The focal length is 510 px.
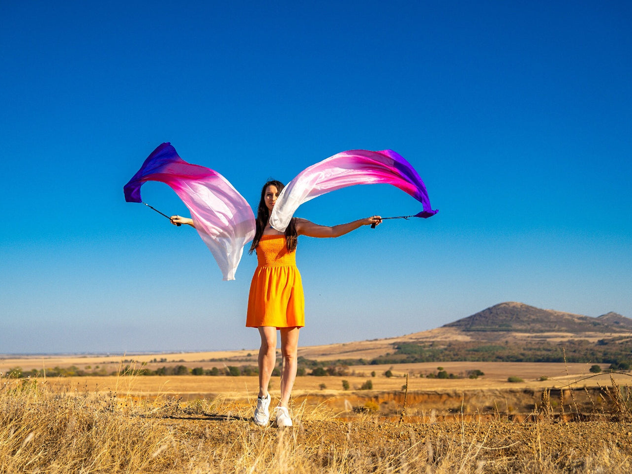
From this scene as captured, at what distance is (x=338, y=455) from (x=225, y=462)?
108cm

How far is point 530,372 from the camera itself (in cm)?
2335

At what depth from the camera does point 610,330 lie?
4019cm

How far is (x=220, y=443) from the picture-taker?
5.04m

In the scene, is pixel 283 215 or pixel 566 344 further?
pixel 566 344

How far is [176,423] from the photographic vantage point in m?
5.93

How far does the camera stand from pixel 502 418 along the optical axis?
7.21 meters

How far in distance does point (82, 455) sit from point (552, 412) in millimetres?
5547

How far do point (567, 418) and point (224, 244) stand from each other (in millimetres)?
6107

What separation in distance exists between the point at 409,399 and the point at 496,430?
331 inches

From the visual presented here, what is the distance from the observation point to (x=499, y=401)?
1284 cm

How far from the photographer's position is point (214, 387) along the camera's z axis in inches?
552

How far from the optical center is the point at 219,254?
6.51 metres

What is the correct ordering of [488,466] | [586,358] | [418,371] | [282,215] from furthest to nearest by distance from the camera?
[418,371] > [586,358] > [282,215] > [488,466]

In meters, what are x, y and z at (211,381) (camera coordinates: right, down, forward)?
(-3.44, 4.75, 16.50)

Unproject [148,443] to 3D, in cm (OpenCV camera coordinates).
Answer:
(-158, 194, 471)

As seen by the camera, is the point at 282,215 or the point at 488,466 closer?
the point at 488,466

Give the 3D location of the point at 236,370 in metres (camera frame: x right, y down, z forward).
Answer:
(-3.11, 5.18, 19.62)

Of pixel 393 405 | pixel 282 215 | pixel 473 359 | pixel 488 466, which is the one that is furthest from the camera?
pixel 473 359

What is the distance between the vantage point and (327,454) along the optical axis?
194 inches

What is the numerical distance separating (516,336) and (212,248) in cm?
4141

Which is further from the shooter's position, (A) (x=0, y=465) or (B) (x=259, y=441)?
(B) (x=259, y=441)

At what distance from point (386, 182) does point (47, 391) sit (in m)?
5.67
